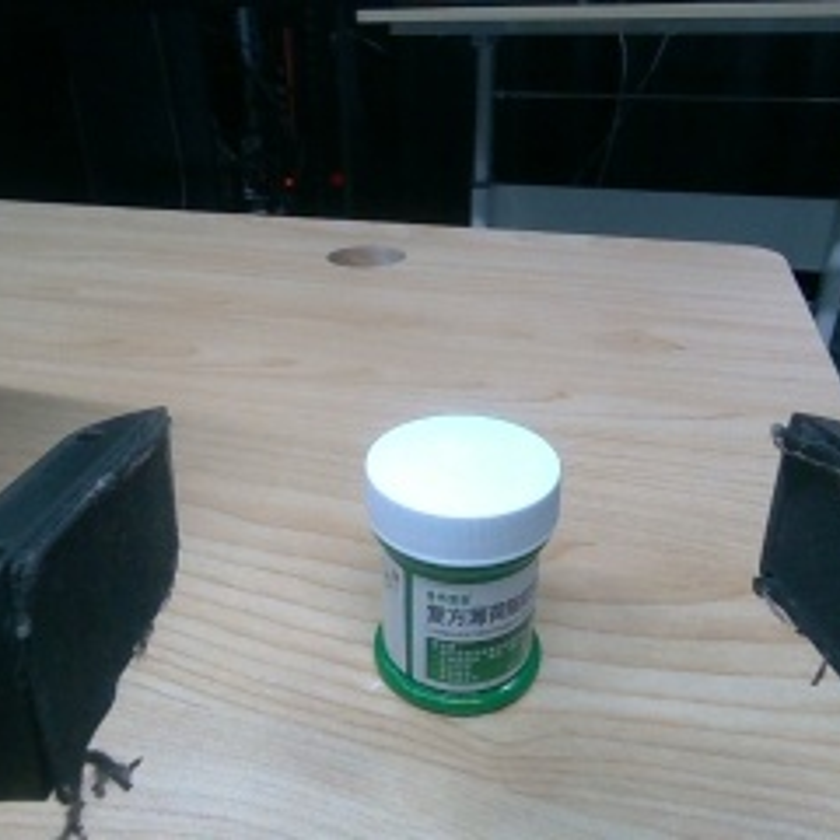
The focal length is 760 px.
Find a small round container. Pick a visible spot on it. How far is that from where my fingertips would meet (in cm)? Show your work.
Where the fingertips would meet: at (454, 463), depth ~ 11.2 cm
Small round container: at (460, 470), depth ~ 15.6 cm
Forward = object depth - fingertip depth = 15.6 - 11.2 = 4.4 cm
Right of the fingertips ~ 0.5 cm
Down from the fingertips ~ 0.4 cm
Distance = sqrt(forward**2 + right**2 + down**2) = sqrt(4.4**2 + 0.5**2 + 0.4**2) = 4.4 cm
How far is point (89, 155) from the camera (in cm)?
201.7
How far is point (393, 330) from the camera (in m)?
0.371
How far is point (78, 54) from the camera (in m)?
1.915
